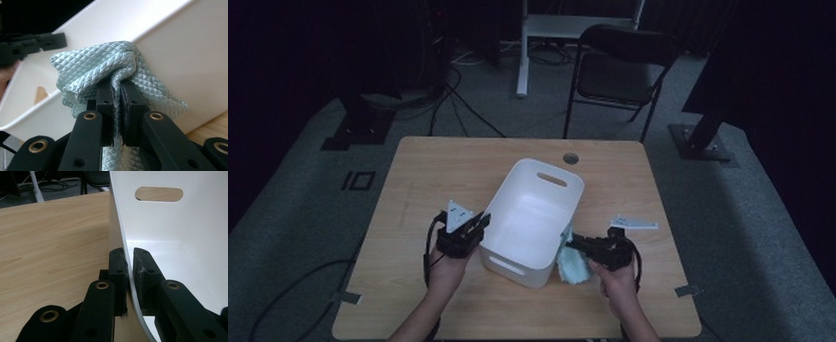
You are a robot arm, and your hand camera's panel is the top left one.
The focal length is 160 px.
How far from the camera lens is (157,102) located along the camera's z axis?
0.364 feet

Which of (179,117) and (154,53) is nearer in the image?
(154,53)

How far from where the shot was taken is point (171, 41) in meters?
0.125

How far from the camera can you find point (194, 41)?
12.9cm

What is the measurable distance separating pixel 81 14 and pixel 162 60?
17.4 centimetres

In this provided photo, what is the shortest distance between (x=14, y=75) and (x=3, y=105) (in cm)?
5.3

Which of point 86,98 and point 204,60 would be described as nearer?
point 86,98

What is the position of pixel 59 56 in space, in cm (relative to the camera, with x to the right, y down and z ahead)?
(-3.4, -1.8, 9.4)

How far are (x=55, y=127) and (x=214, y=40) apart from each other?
0.149 m

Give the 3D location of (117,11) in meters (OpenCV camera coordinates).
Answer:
(0.006, -0.118, 0.249)

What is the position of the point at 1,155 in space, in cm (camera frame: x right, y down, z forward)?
(-114.7, 71.6, 145.9)

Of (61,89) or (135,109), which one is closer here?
(135,109)

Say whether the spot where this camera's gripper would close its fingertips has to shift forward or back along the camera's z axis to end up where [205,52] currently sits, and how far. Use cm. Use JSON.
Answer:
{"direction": "forward", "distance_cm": 2.5}

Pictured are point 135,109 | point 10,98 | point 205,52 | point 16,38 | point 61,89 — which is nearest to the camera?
point 135,109

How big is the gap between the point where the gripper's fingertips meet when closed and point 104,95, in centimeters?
2.9

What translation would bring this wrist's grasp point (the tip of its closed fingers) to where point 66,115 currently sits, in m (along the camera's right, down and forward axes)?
(-0.035, 0.017, 0.007)

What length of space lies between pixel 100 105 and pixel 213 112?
6.20 inches

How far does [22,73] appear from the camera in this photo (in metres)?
0.208

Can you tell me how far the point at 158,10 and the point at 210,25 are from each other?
15.5cm

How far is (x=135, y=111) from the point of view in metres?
0.077

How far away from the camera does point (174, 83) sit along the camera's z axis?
14.6 cm

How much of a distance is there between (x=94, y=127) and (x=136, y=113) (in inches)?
0.93

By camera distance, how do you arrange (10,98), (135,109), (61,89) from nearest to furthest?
(135,109) < (61,89) < (10,98)

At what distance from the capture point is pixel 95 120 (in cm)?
6.8

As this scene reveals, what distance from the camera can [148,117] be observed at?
0.072 metres

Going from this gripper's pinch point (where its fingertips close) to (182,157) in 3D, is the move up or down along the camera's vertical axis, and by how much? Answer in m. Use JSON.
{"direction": "down", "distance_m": 0.017}

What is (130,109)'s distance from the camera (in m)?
0.076
